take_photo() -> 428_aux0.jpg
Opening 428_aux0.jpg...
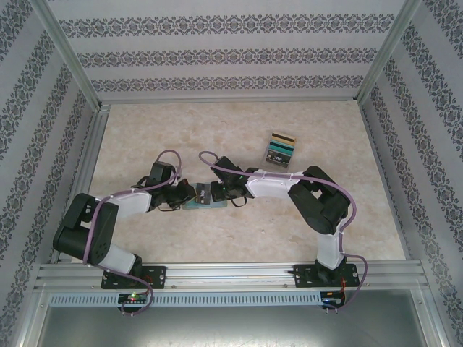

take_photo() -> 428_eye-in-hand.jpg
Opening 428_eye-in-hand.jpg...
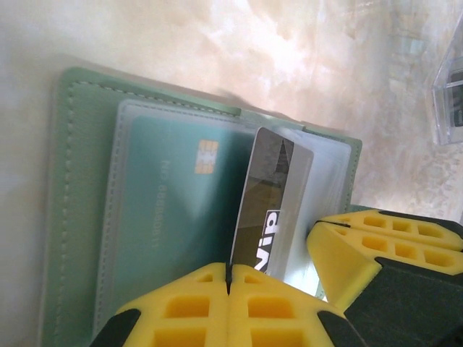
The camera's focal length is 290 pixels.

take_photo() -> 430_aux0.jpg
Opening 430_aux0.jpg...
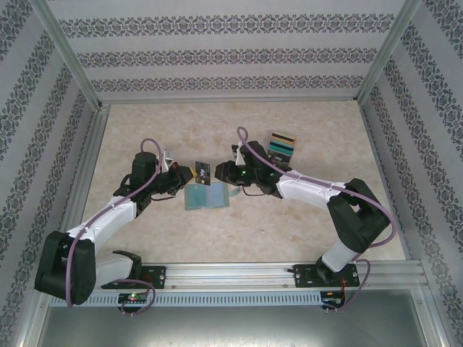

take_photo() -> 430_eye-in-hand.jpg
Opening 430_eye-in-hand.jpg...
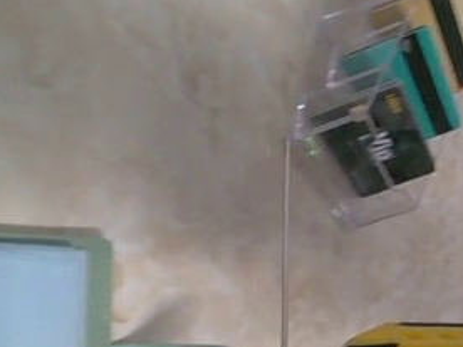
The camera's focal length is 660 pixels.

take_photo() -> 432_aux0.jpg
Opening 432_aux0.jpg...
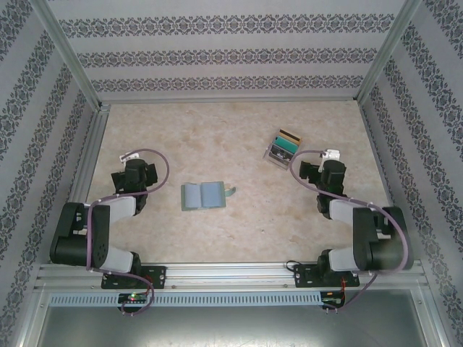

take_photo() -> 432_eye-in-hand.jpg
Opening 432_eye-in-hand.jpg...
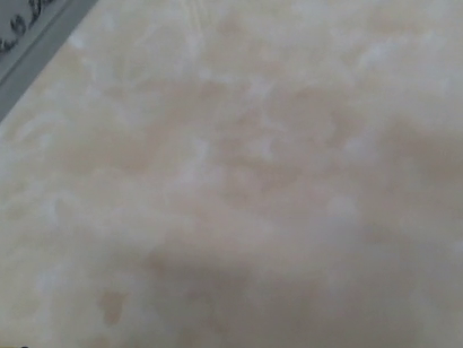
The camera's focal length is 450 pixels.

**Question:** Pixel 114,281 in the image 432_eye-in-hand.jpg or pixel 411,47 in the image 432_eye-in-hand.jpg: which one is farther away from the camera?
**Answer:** pixel 411,47 in the image 432_eye-in-hand.jpg

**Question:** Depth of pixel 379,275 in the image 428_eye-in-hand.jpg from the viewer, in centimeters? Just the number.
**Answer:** 11.2

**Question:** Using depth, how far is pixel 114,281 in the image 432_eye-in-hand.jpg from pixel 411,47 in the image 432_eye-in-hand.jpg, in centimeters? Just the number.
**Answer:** 17.6

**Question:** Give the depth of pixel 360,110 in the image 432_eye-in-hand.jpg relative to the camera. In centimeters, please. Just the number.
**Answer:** 20.3

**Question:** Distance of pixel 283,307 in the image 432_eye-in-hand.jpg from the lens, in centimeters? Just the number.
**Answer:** 15.5

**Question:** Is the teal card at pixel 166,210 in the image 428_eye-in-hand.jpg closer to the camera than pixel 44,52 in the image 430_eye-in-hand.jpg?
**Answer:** Yes.

